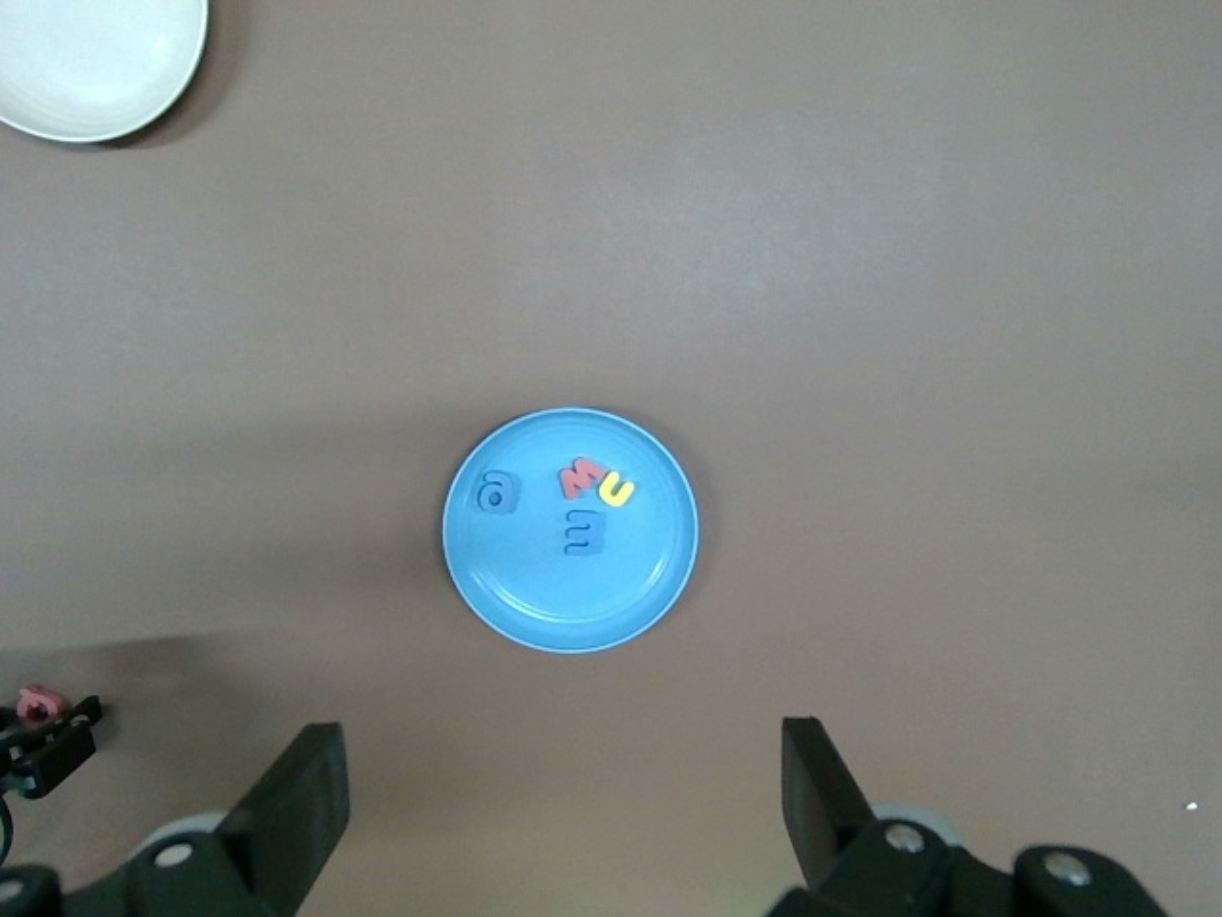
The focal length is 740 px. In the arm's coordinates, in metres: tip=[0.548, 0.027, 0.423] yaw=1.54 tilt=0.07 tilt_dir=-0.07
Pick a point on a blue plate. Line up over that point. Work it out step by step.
Blue plate: at (569, 526)
Where the gripper would land: (597, 440)
Gap right in the image ≈ -0.023 m
Gap up in the image ≈ -0.069 m
Image right, in the arm's axes = (cos(yaw), sin(yaw)) = (cos(1.54), sin(1.54)) = (0.031, 1.000)
Image up, in the arm's axes = (-sin(yaw), cos(yaw)) = (-1.000, 0.031)
Move = gap right × image right + gap up × image up = -0.023 × (0.031, 1.000) + (-0.069) × (-1.000, 0.031) = (0.068, -0.025) m
Goal = tip + move = (0.548, 0.027) + (0.068, -0.025) = (0.616, 0.002) m
Length of the move = √(0.068² + (-0.025)²) = 0.072 m
Lined up before moving (within 0.02 m)? 0.072 ≥ 0.02, so no
